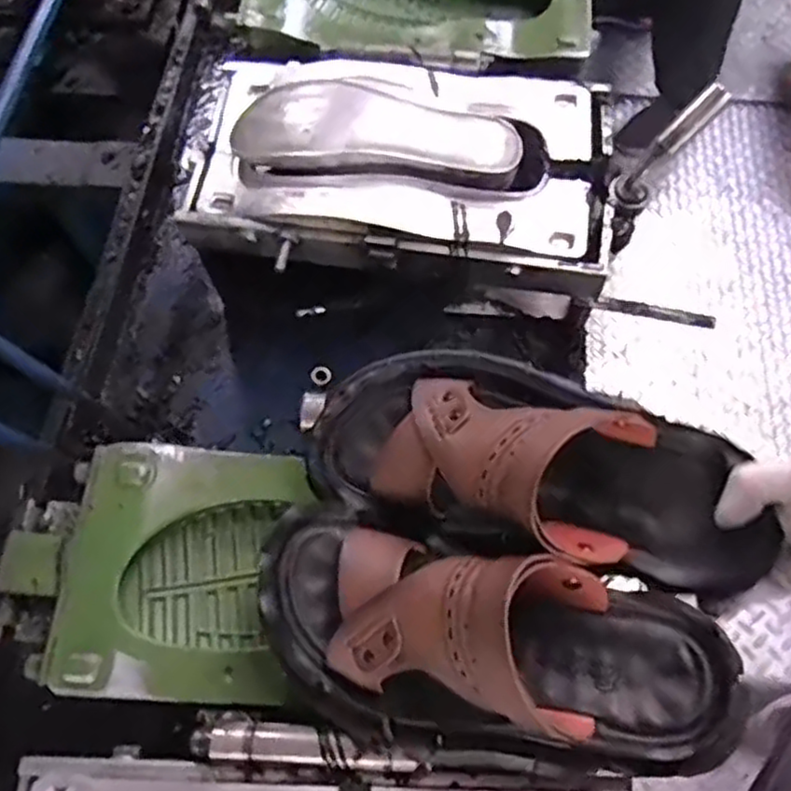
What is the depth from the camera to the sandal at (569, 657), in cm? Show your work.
Edge pixels: (259, 599), (743, 727)
Physical size parallel to the image plane ≈ 29.2 cm
Apparent size = sqrt((743 - 259)^2 + (727 - 599)^2) = 501 px
Focal length ≈ 720 px
Depth = focal length * physical size / apparent size = 720 * 29.2 / 501 = 42.0 cm
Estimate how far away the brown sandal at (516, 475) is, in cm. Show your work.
Edge pixels: (311, 435), (783, 532)
Physical size parallel to the image plane ≈ 30.2 cm
Apparent size = sqrt((783 - 311)^2 + (532 - 435)^2) = 482 px
Depth = focal length * physical size / apparent size = 720 * 30.2 / 482 = 45.1 cm
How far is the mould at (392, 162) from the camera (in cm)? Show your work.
Edge pixels: (183, 151), (604, 190)
Physical size parallel to the image plane ≈ 37.6 cm
Apparent size = sqrt((604 - 183)^2 + (190 - 151)^2) = 423 px
Depth = focal length * physical size / apparent size = 720 * 37.6 / 423 = 64.0 cm
